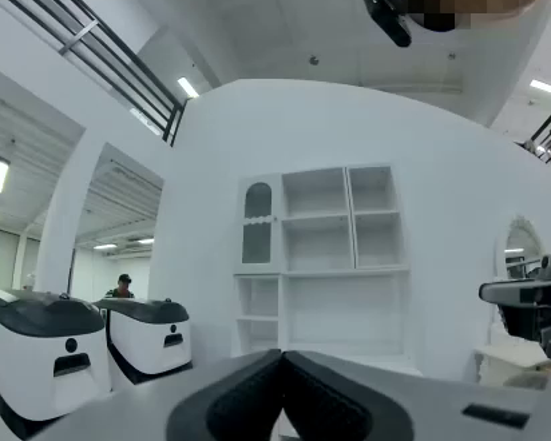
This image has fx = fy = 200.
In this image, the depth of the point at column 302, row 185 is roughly 127.1 centimeters.
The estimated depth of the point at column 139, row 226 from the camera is 267.4 centimeters.
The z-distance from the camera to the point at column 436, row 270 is 93.7 centimeters.
